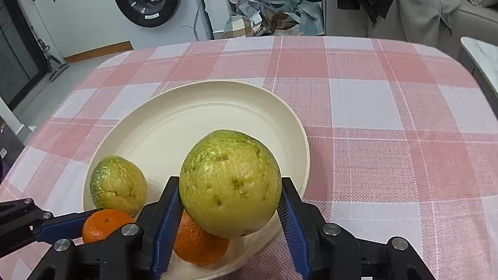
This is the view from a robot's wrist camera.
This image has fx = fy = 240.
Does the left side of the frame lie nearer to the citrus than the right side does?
Yes
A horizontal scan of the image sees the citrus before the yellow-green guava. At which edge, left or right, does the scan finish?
Right
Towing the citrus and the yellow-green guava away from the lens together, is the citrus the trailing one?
No
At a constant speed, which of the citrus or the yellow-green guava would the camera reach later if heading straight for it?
The citrus
